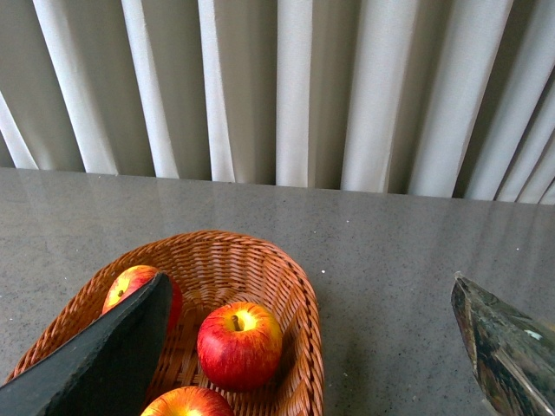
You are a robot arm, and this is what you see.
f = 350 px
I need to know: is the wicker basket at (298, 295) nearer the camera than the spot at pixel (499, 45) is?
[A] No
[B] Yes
B
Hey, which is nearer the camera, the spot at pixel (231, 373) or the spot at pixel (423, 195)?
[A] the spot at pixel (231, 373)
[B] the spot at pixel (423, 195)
A
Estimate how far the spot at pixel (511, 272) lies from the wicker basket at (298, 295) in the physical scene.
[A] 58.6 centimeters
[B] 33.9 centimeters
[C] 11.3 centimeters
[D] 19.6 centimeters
B
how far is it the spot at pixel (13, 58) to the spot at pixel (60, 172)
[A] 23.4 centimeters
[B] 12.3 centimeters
A
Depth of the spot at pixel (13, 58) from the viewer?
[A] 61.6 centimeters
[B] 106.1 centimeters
A
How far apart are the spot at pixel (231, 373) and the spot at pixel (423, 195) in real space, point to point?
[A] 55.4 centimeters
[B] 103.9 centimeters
A
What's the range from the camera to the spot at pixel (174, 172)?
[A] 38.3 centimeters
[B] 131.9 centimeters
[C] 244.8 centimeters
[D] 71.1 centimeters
D
